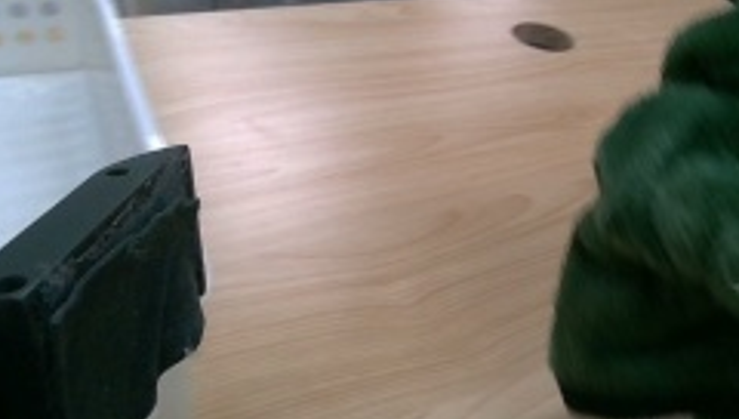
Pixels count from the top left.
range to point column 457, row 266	30.3 cm
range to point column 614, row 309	17.1 cm
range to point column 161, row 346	8.8 cm
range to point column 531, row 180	36.0 cm
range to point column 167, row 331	8.8 cm
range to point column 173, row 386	20.4 cm
